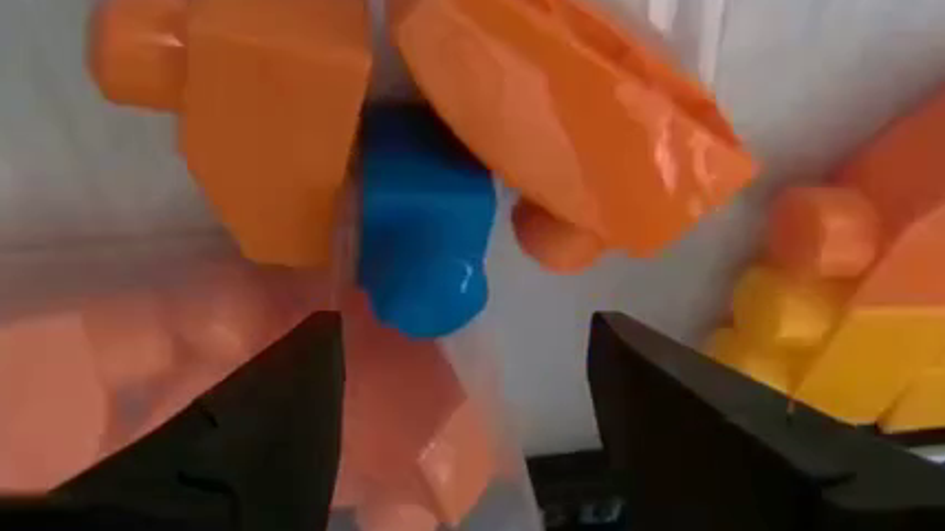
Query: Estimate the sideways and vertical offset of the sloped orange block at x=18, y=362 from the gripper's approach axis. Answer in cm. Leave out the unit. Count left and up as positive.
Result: 11.4, -4.7
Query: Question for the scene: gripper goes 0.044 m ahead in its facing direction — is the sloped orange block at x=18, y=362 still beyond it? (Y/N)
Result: Y
